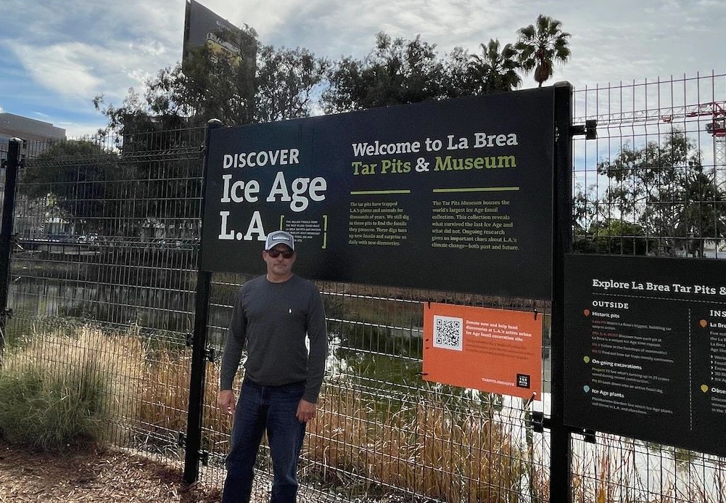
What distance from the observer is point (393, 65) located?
25051mm

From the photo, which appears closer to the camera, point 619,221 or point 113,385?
point 619,221

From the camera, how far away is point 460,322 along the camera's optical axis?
3.18 metres

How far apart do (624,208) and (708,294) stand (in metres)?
0.60

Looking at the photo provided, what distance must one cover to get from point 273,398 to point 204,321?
138 centimetres

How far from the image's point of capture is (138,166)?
16.9 feet

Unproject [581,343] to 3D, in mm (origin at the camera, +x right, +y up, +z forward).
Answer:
(1191, -502, 2765)

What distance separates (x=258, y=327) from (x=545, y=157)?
6.64 feet

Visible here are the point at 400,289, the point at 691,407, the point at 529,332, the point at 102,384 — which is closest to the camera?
the point at 691,407

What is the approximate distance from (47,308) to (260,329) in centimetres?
369

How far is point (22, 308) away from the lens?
592 centimetres

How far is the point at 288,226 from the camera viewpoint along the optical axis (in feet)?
13.1

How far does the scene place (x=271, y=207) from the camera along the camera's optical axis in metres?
4.13

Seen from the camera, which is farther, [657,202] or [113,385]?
[113,385]

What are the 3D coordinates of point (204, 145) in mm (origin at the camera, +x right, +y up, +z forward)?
(-1435, 958, 4762)

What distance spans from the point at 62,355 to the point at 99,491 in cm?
183

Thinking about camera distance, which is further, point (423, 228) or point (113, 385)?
point (113, 385)

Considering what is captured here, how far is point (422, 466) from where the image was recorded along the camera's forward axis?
135 inches

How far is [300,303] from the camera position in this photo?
10.8 ft

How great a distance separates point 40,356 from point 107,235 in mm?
1545

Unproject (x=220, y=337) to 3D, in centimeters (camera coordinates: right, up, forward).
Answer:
(-123, -75, 453)

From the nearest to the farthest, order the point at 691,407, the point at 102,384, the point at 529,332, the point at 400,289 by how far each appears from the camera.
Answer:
the point at 691,407
the point at 529,332
the point at 400,289
the point at 102,384

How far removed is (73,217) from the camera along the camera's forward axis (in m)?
5.61
